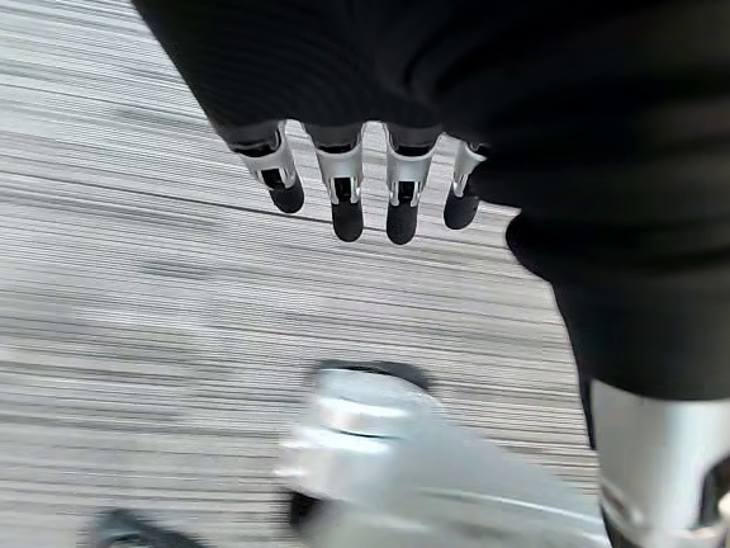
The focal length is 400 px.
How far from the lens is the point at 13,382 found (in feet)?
1.585

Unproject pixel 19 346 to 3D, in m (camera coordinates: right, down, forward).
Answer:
(-0.406, 0.087, 0.488)

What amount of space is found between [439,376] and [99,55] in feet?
2.044

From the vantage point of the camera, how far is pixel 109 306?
1.669 feet

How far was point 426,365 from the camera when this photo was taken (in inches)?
22.47

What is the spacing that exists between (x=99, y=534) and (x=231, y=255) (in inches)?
14.47

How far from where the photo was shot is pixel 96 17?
21.22 inches

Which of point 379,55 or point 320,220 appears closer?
point 379,55

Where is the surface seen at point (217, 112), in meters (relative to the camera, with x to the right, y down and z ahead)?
(-0.031, -0.034, 0.087)

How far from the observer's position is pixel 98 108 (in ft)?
1.737

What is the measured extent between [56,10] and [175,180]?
259 mm

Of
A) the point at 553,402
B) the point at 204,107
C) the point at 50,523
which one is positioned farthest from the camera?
the point at 553,402

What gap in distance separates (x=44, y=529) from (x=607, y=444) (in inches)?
25.13

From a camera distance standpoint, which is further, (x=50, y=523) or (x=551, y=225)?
(x=50, y=523)

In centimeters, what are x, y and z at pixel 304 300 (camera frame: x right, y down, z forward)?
(-8.2, 3.6, 54.5)

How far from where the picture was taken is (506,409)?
1.952ft

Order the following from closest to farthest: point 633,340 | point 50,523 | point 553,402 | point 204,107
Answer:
point 633,340, point 204,107, point 50,523, point 553,402

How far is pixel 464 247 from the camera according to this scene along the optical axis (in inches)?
23.35

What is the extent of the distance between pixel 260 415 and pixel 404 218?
426mm

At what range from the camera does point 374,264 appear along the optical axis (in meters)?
0.564

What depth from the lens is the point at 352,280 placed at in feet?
1.827

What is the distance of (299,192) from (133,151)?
0.461 m
